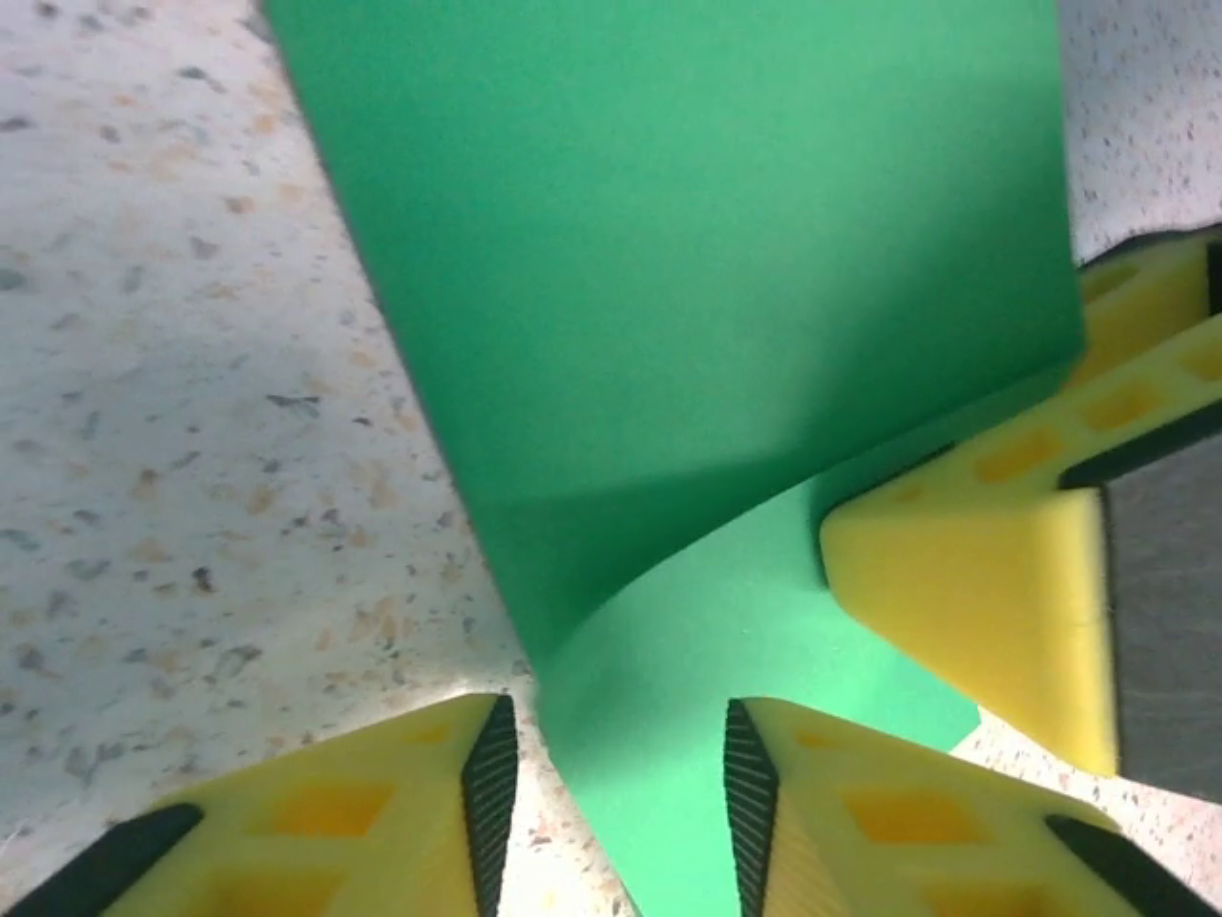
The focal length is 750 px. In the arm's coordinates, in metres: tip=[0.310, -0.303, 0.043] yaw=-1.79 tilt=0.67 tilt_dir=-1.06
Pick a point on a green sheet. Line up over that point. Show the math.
Green sheet: at (701, 256)
Going straight down, the gripper lands at: (526, 662)
Gap right in the picture ≈ 0.024 m
Gap up in the picture ≈ 0.065 m
Picture right, in the arm's axes = (cos(yaw), sin(yaw)) = (cos(-1.79), sin(-1.79)) = (-0.217, -0.976)
Picture up, in the arm's axes = (-sin(yaw), cos(yaw)) = (0.976, -0.217)
Move = gap right × picture right + gap up × picture up = 0.024 × (-0.217, -0.976) + 0.065 × (0.976, -0.217) = (0.058, -0.038) m
New position = tip + move = (0.310, -0.303) + (0.058, -0.038) = (0.368, -0.341) m
Length of the move = √(0.058² + (-0.038)²) = 0.069 m
Already lined up (within 0.02 m)? 0.069 ≥ 0.02, so no
